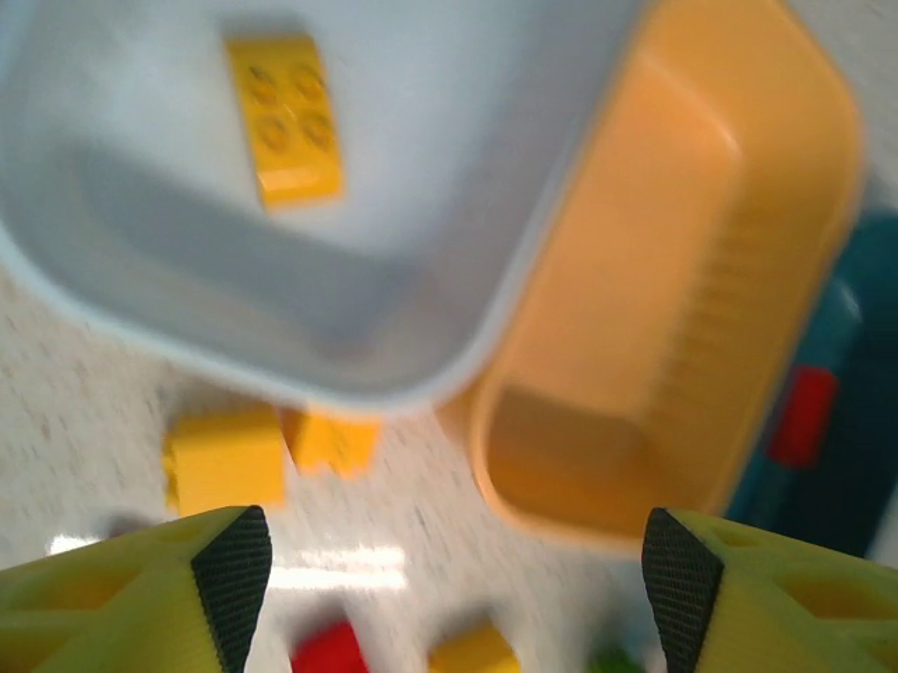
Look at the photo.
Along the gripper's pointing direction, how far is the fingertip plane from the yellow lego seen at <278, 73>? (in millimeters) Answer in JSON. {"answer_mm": 147}
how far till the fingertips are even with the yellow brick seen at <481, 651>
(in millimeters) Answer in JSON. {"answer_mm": 117}
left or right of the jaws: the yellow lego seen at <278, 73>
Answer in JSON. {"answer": "left"}
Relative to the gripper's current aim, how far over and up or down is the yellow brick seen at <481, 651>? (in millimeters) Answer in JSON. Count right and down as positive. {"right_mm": 14, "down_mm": 212}
